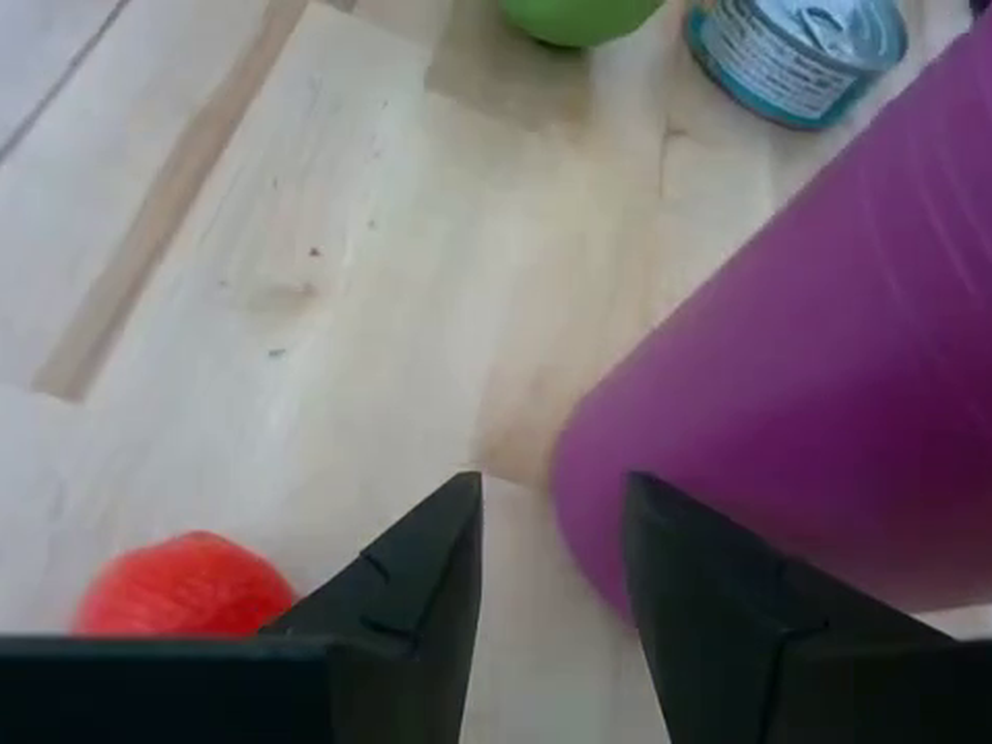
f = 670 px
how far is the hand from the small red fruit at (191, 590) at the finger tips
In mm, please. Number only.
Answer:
60
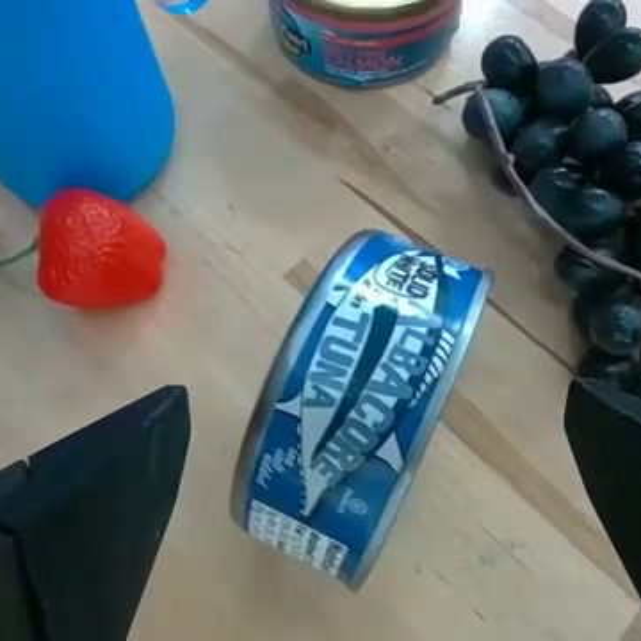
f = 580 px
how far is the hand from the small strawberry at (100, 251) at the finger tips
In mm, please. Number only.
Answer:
118
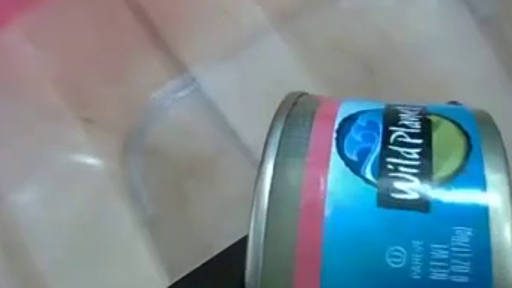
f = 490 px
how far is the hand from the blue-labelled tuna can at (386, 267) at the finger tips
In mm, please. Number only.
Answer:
32
